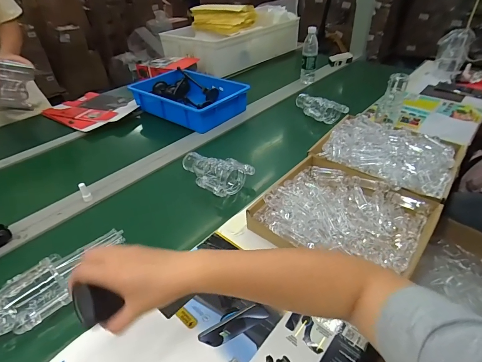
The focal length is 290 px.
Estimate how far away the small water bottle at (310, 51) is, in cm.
130.9
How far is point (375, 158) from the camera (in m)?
0.736
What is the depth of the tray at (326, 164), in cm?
59.7
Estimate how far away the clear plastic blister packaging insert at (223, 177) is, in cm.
76.7
